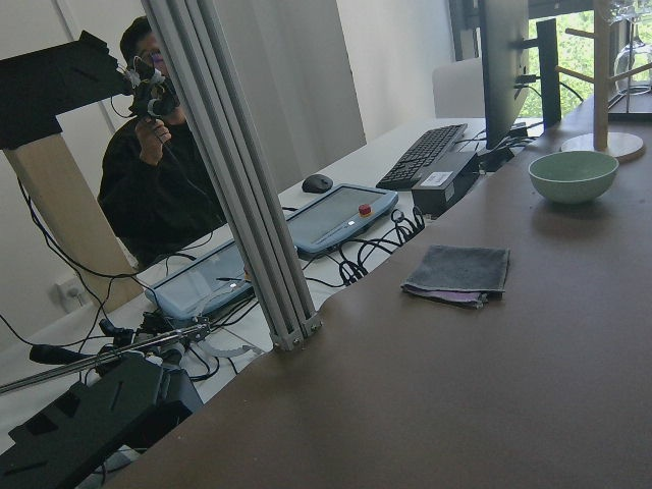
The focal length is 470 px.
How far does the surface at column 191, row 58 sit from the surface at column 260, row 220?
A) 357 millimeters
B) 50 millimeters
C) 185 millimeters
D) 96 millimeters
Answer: C) 185 millimeters
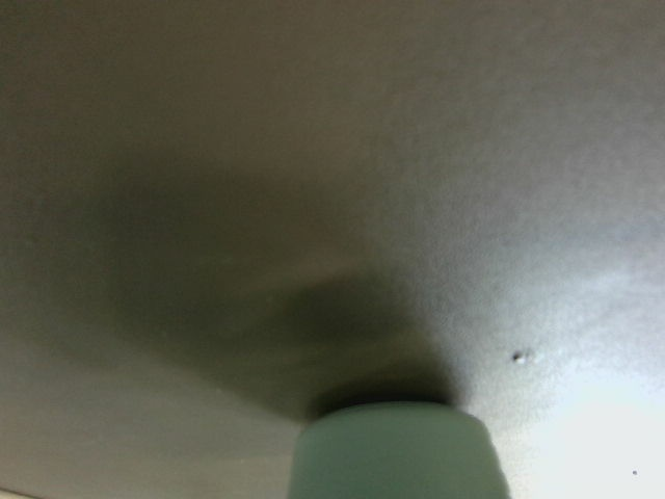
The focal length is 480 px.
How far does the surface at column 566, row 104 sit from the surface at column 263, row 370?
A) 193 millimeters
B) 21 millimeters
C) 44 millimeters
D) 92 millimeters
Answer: D) 92 millimeters
